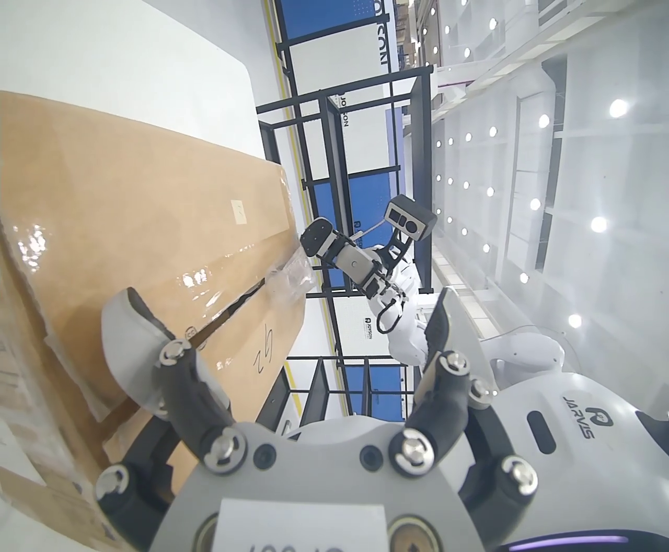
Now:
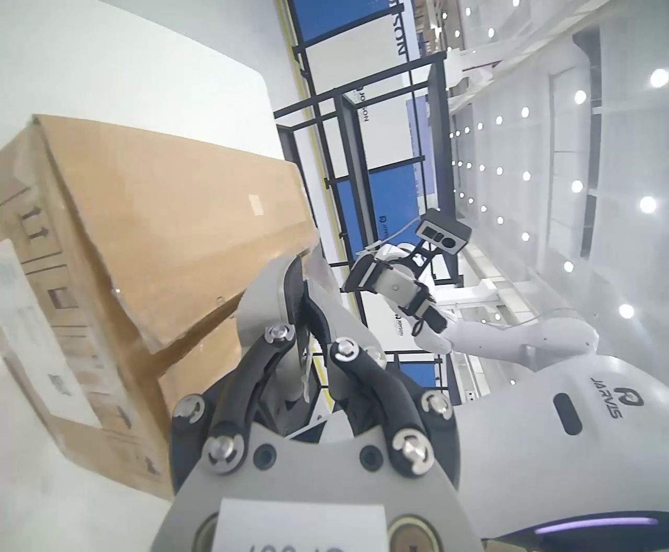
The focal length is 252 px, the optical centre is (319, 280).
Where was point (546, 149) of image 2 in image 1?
[510, 168]
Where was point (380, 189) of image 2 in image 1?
[356, 195]
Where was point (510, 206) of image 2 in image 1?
[474, 219]
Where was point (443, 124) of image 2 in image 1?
[425, 135]
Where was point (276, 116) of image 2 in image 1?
[258, 111]
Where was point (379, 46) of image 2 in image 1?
[362, 54]
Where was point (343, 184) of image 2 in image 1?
[321, 186]
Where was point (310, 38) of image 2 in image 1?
[294, 37]
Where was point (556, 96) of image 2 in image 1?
[522, 118]
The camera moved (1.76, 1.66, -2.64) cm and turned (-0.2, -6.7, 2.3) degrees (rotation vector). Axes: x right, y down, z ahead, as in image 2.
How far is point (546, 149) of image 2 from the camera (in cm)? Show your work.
Same point in image 1: (510, 168)
Lens distortion: too large to triangulate
Depth ≈ 382.1 cm
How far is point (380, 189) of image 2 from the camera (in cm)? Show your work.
Same point in image 1: (356, 195)
Lens distortion: small
Corrected for the turn = (356, 195) rotated by (0.2, 6.7, -2.3) degrees = (383, 190)
Disparity in x = 383 − 380 = 3 px, too small to triangulate
Depth ≈ 289.9 cm
